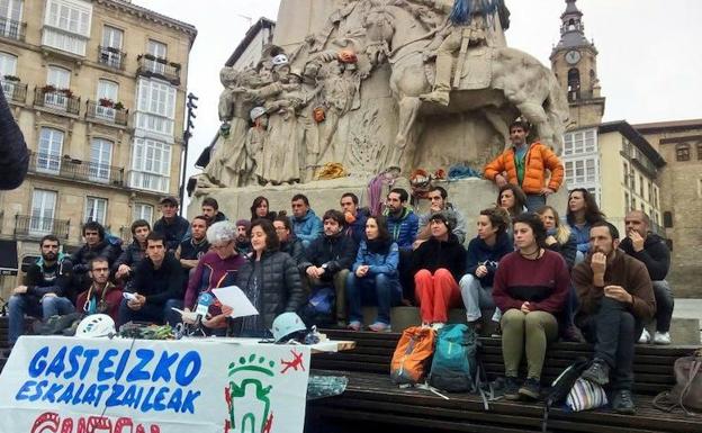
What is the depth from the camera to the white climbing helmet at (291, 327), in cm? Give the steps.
Edge pixels: (271, 329), (307, 329)
Actual size across the view ~ 25.6 cm
Size in pixels = 307 - 271 = 36 px
Focal length ~ 620 px
Depth = focal length * actual size / size in pixels = 620 * 25.6 / 36 = 440.9 cm
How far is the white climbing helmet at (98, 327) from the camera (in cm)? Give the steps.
Edge pixels: (75, 331), (116, 330)
Actual size across the view ~ 30.0 cm
Size in pixels = sqrt((116 - 75)**2 + (331 - 330)**2) = 41 px
Depth = focal length * actual size / size in pixels = 620 * 30.0 / 41 = 453.7 cm
